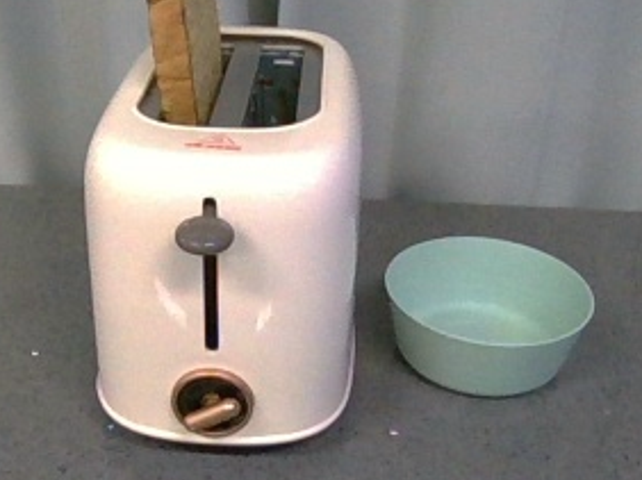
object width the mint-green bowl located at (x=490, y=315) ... 113mm
